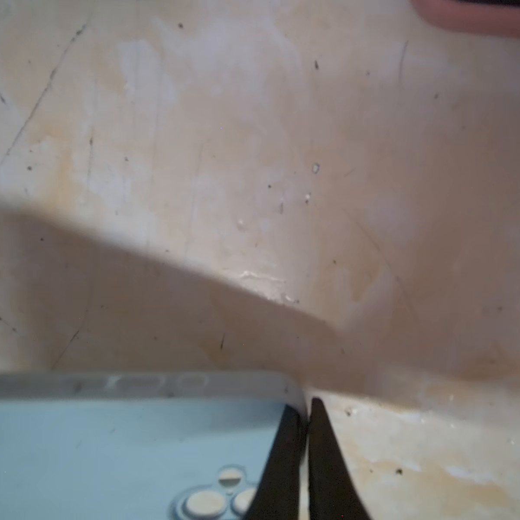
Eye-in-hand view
Input: What is the remaining forward travel for the fingers to reach the pink case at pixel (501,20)?
Output: 0.5 in
Input: From the wrist camera, does the pink case show up left or right of the gripper?
Output: right
Input: From what the wrist cam shows, up or down to be dead-on the pink case?
Output: up
